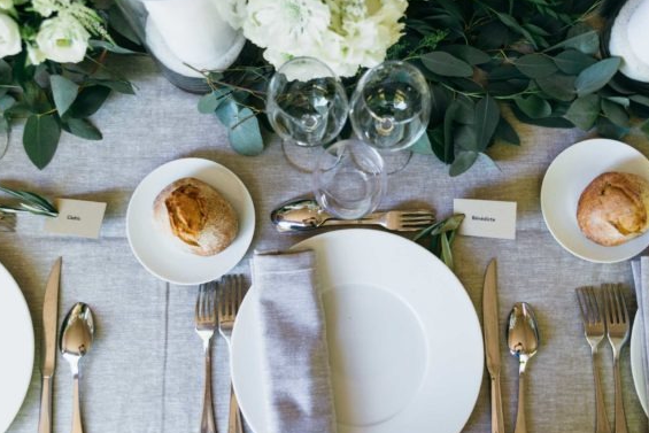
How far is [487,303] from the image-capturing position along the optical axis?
0.98 metres

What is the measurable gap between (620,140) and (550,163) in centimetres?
13

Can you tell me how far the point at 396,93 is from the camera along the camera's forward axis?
91 cm

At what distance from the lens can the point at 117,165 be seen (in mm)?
1008

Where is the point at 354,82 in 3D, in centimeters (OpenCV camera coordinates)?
(5, -23, 100)

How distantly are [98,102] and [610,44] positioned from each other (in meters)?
0.87

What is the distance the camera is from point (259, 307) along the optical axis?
3.01ft

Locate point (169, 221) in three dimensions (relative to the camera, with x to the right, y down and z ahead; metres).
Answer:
(-0.24, 0.01, 0.91)

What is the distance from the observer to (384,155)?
1.03m

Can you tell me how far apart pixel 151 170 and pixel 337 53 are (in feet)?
1.45

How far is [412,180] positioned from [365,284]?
0.20 meters

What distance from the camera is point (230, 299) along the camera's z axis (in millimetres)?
955

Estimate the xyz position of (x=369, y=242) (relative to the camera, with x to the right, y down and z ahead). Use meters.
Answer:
(0.07, 0.04, 0.96)

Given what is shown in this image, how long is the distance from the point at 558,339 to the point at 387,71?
506 millimetres

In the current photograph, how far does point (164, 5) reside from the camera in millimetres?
783

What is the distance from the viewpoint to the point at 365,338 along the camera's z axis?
0.95 metres

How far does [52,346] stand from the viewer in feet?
3.04

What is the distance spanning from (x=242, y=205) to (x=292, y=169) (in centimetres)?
11
